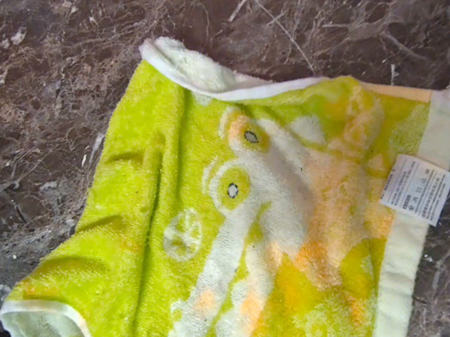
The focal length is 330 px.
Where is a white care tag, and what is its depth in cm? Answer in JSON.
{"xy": [418, 183], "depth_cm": 19.9}
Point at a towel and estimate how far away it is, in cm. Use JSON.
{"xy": [230, 276], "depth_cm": 20.6}
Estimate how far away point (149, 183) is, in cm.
22.3
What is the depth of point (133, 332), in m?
0.216
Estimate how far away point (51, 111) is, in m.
0.270
